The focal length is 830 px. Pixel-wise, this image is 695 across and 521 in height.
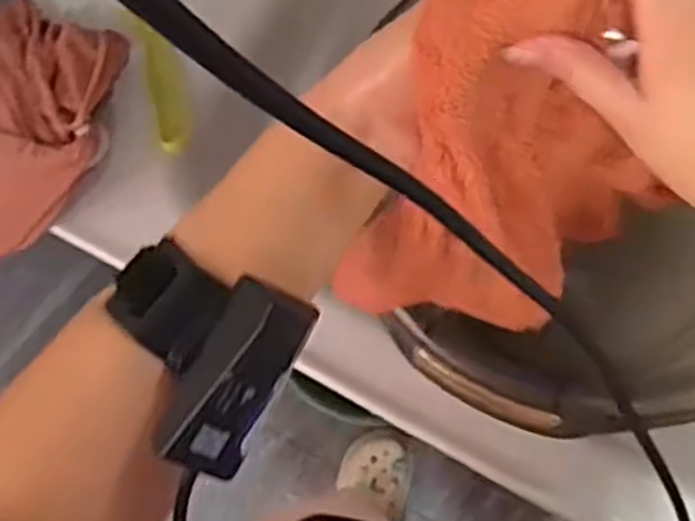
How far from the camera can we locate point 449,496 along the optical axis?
1.48m

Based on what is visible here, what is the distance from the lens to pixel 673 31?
29.8 cm

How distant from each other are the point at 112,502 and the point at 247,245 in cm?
10.7

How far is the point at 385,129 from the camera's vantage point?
1.112 ft

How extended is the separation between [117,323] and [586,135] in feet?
0.73

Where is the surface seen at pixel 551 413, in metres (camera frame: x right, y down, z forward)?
(0.128, 0.093, 0.522)

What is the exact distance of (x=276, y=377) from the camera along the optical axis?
12.40 inches

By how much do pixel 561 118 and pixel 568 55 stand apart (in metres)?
0.06

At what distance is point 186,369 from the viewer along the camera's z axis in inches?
12.96

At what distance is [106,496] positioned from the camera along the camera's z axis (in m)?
0.34

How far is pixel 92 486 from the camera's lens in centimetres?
33.5

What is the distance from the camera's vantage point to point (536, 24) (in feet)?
1.00

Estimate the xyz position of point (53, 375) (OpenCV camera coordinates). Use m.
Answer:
(-0.109, 0.041, 0.340)

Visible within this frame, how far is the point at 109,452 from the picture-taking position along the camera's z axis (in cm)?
33.8

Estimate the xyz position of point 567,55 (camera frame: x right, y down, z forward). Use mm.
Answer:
(87, -80, 310)
